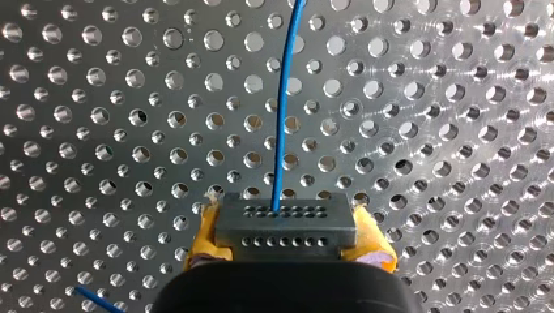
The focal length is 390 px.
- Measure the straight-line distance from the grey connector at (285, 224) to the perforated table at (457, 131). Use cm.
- Around 12.6 cm.
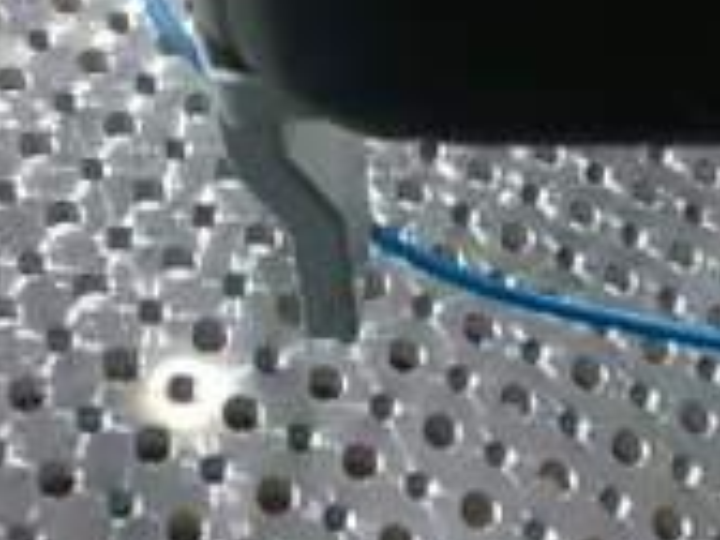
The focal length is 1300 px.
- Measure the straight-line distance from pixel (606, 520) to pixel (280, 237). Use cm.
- Around 10.1 cm.
